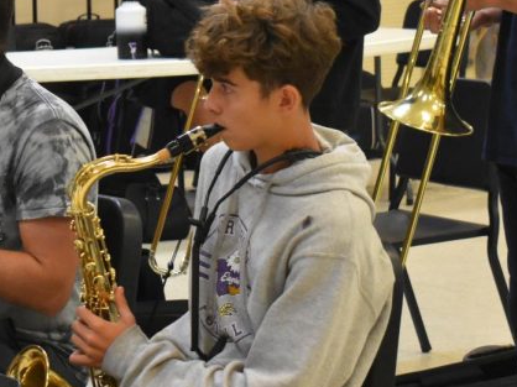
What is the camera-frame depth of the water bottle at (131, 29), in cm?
658.2
